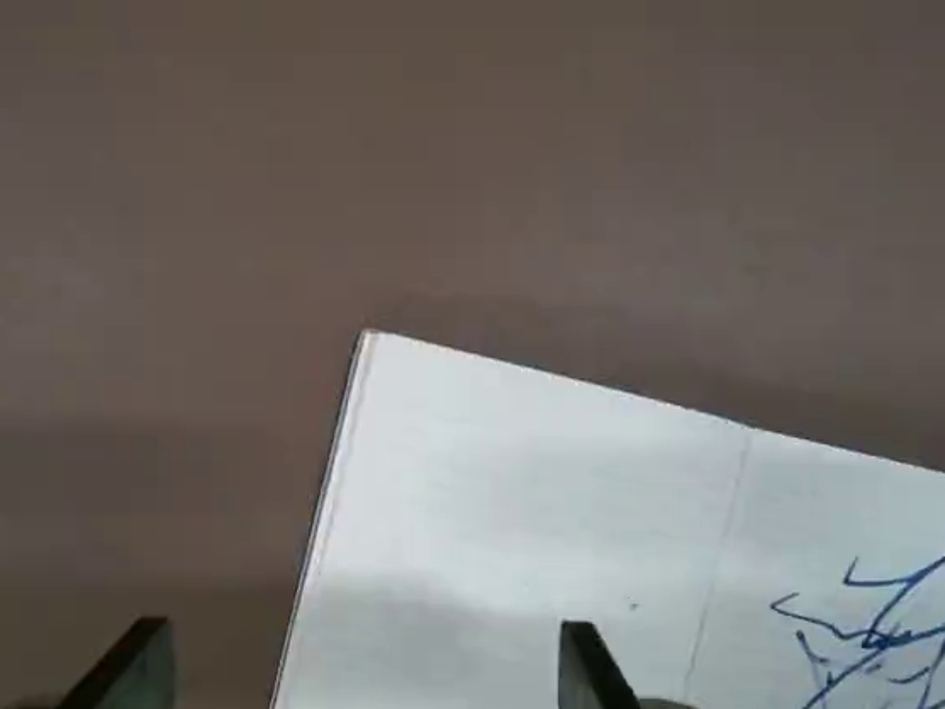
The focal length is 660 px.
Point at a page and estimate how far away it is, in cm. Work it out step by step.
Position in the image: (506, 501)
Edges: (306, 570), (690, 665)
Size in pixels = √((690 − 306)² + (665 − 570)²) = 396 px
Real size ≈ 14.2 cm
Distance from the camera = focal length × real size / size in pixels = 660 × 14.2 / 396 = 23.7 cm
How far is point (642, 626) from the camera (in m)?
0.234
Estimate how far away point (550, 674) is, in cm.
23.4
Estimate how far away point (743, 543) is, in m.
0.234
